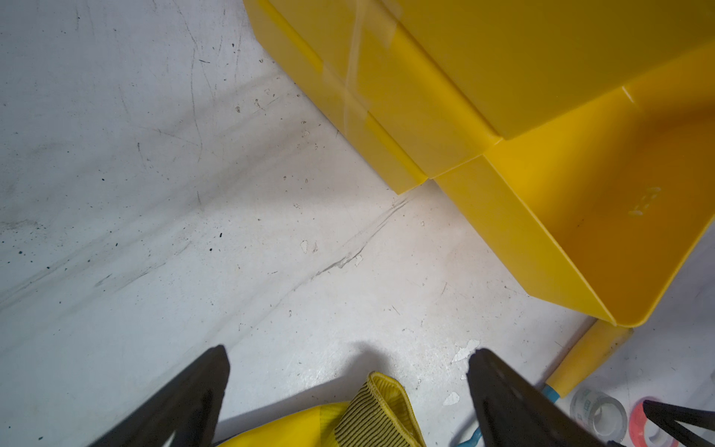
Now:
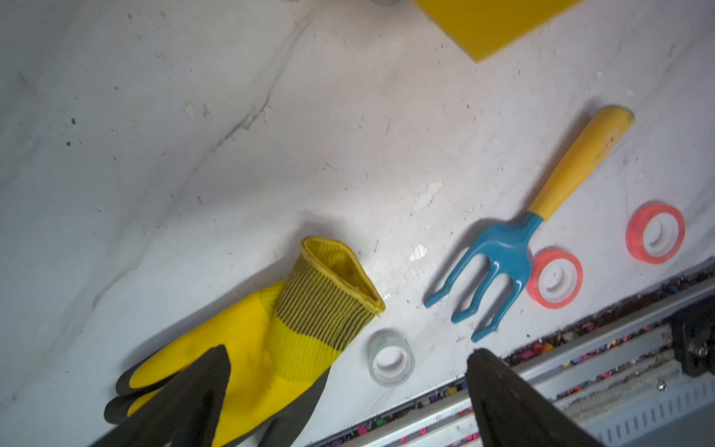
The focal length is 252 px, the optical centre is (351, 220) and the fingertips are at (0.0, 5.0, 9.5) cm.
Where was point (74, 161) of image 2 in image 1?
[209, 263]
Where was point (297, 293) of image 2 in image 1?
[358, 423]
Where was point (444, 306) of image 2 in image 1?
out of view
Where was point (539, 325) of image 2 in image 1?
out of view
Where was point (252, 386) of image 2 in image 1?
out of view
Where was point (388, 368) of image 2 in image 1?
out of view
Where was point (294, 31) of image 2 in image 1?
[390, 209]
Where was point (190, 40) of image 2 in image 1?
[319, 200]
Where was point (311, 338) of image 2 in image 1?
out of view
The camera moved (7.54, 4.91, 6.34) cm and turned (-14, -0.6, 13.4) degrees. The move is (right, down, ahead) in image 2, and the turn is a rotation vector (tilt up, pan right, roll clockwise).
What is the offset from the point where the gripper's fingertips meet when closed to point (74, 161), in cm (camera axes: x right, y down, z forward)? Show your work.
Match in image 1: (209, 263)
Lens distortion: small
With the camera's turn undone = (209, 263) rotated by (14, 0.6, -13.4) degrees = (222, 232)
Shift in x = 222 - 74 = 148 px
Pixels from centre = 222 - 351 = -129 px
Depth = (focal length * move right - pixels from centre * move ahead) / shift = (252 * 7.54 - (-129) * 6.34) / 148 = (1900.08 - (-817.86)) / 148 = 2717.94 / 148 = 18.4 cm
Right of the camera: about -20.3 cm
Down from the camera: about -4.0 cm
From the fingertips = (right, down, depth) - fingertips = (-20.3, -4.0, 18.4) - (0.0, 5.0, 9.5) = (-20.3, -9.0, 8.9) cm
Between the fingers? no
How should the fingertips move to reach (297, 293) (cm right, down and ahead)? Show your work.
Match in image 1: (358, 423)
Lens distortion: small
With the camera's turn undone = (358, 423) rotated by (14, 0.6, -13.4) degrees = (393, 331)
Shift in x = 393 - 297 = 96 px
Pixels from centre = 393 - 351 = 42 px
Depth = (focal length * move right - pixels from centre * move ahead) / shift = (252 * 7.54 - 42 * 6.34) / 96 = (1900.08 - 266.28) / 96 = 1633.8 / 96 = 17.0 cm
Right of the camera: about -3.7 cm
Down from the camera: about 4.6 cm
From the fingertips = (right, down, depth) - fingertips = (-3.7, 4.6, 17.0) - (0.0, 5.0, 9.5) = (-3.7, -0.4, 7.5) cm
Between the fingers? no
